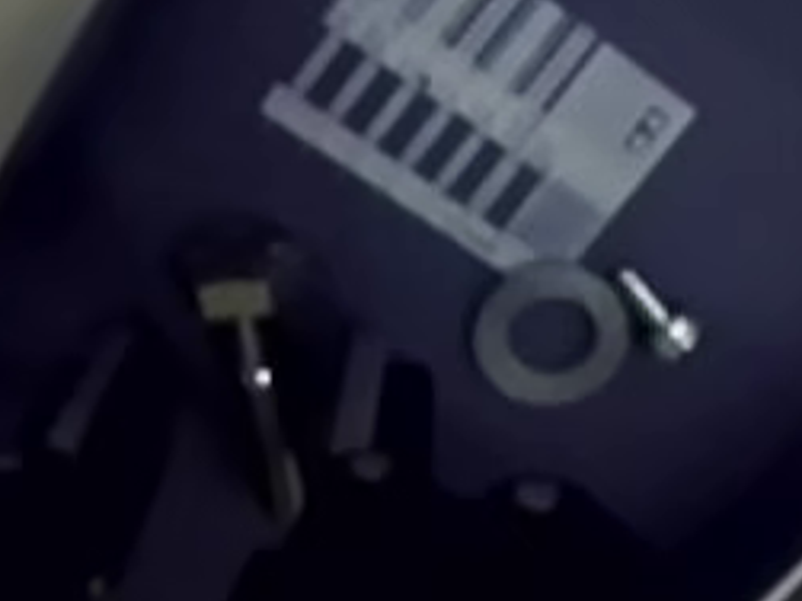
The estimated width of the washer is 2.3 centimetres.
A grasp on the white label requires a jaw opening of about 5.0 centimetres.
The range from the camera to the white label is 16.7 centimetres.
